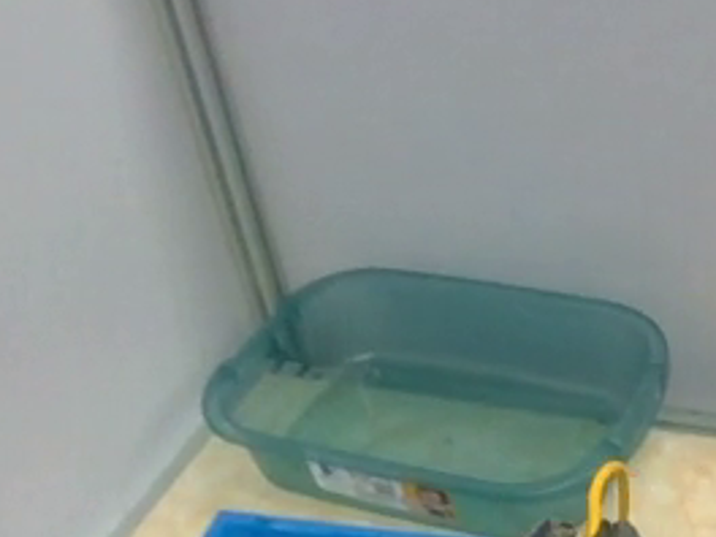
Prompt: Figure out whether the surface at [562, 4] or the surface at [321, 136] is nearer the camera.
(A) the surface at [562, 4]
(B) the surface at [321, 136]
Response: A

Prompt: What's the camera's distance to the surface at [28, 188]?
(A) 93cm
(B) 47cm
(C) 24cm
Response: A

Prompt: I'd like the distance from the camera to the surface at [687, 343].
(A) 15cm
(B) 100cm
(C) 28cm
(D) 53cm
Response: B

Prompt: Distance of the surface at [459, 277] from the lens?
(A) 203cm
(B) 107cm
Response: B

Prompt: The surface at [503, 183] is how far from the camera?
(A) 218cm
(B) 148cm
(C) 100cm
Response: C

